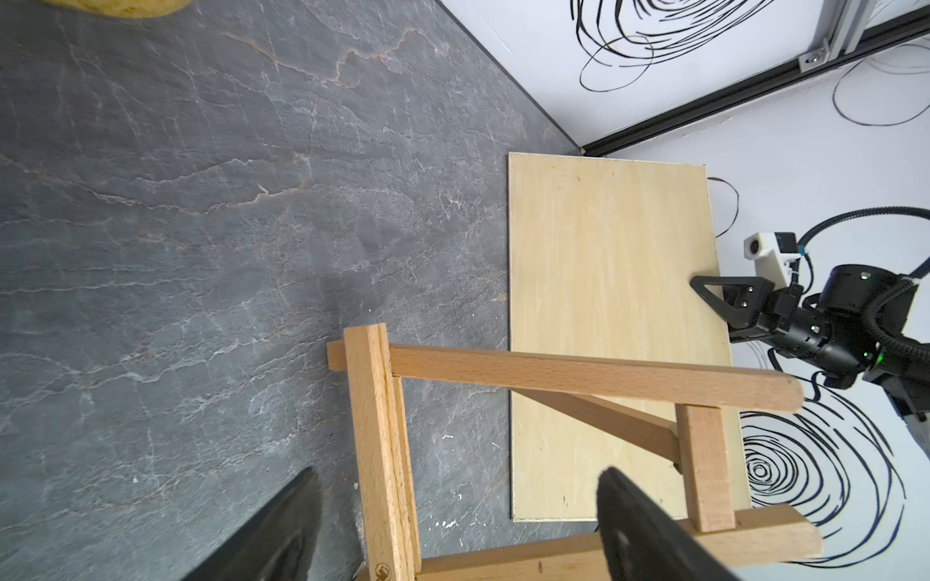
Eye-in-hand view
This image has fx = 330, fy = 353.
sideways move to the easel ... 0.151 m to the right
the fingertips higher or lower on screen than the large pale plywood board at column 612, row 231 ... lower
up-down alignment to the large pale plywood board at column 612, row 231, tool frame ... 0.047 m down
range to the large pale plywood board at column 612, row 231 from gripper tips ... 0.447 m
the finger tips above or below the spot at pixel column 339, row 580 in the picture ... above
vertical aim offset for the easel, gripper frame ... 0.088 m down
